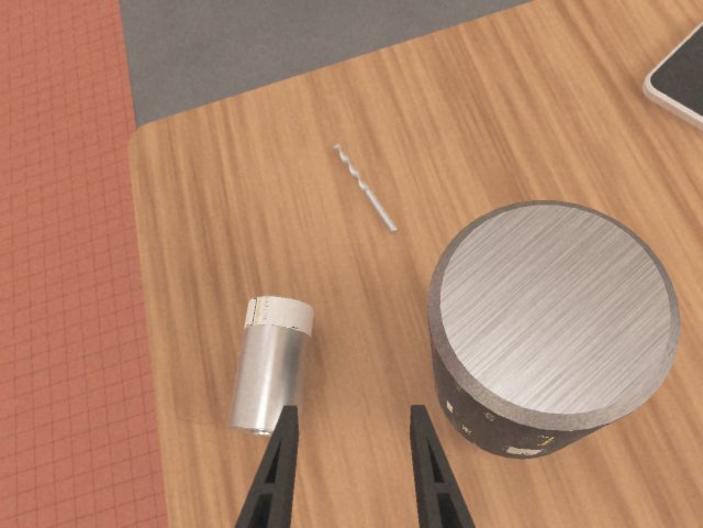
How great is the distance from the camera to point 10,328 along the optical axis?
1299mm

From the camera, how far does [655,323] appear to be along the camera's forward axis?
16.4 cm

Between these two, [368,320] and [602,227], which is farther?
[368,320]

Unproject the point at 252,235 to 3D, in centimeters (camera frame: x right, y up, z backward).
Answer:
(-5.6, 1.6, -32.3)

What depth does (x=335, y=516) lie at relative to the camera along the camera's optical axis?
25.9 cm

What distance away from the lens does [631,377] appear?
159mm

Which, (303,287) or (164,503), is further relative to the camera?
(164,503)

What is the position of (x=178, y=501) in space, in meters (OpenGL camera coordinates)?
(-0.083, -0.113, -0.272)

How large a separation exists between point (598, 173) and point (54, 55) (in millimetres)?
1738

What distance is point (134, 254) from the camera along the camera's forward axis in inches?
52.19

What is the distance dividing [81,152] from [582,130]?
1436 mm

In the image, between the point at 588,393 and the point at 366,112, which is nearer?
the point at 588,393

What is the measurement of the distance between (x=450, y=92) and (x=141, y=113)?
0.200 m

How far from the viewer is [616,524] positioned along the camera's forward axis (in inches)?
9.49

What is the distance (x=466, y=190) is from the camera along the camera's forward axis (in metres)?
0.314

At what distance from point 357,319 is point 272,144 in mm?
125

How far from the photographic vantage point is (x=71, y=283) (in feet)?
4.335
